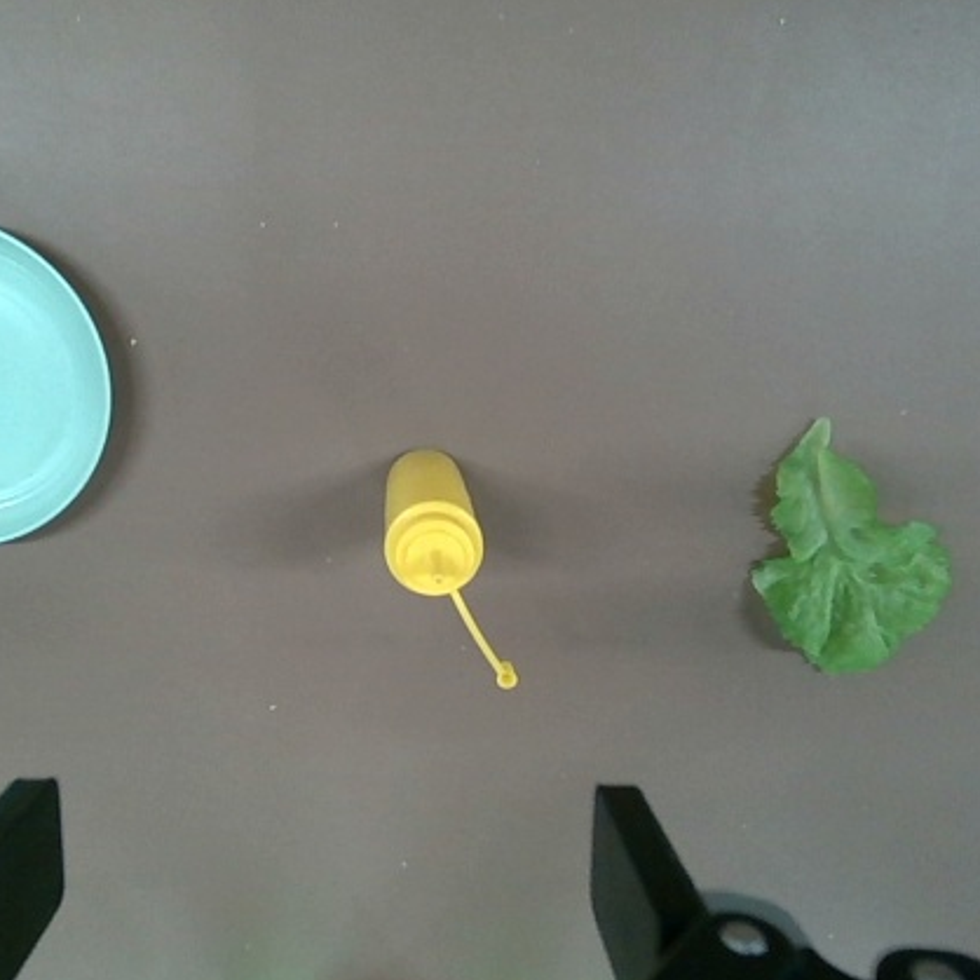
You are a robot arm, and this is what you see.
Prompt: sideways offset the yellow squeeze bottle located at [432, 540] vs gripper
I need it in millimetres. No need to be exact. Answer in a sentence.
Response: It's 31mm to the right.

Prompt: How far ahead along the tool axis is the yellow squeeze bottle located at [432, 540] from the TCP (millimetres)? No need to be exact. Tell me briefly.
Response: 264mm.

